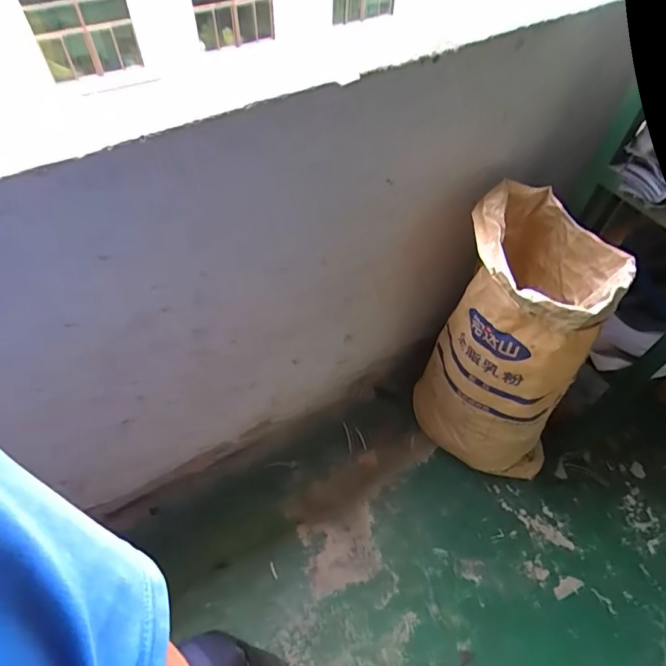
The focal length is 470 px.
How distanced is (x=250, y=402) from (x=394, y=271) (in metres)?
0.46

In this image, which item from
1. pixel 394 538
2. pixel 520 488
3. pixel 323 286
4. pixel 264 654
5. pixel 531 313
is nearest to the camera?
pixel 531 313

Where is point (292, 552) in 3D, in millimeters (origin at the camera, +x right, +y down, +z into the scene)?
(-105, 577, 1239)

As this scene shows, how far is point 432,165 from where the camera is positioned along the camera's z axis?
95.6 centimetres

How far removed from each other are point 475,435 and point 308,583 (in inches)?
22.18

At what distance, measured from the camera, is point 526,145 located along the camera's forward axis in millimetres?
1070

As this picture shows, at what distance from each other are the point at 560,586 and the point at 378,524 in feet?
1.63

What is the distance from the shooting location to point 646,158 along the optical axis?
0.85 meters

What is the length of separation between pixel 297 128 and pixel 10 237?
0.39m

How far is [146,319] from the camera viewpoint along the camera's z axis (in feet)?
2.47

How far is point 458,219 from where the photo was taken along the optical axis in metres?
1.14

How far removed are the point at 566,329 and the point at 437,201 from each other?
16.59 inches

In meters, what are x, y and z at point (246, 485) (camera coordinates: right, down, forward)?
(-0.242, 0.428, 1.321)

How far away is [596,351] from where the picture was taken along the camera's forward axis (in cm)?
111.6

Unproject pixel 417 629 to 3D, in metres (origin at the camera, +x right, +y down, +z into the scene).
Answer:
(0.208, 0.727, 1.157)

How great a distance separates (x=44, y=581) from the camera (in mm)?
158

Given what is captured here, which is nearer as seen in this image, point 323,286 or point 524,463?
point 323,286

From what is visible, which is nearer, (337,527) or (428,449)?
(337,527)

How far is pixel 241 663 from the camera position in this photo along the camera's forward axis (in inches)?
39.98

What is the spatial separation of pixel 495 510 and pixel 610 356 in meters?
0.54

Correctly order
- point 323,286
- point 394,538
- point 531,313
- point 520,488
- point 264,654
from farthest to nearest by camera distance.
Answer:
1. point 520,488
2. point 394,538
3. point 264,654
4. point 323,286
5. point 531,313

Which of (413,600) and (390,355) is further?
(390,355)

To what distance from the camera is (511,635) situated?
1163 millimetres
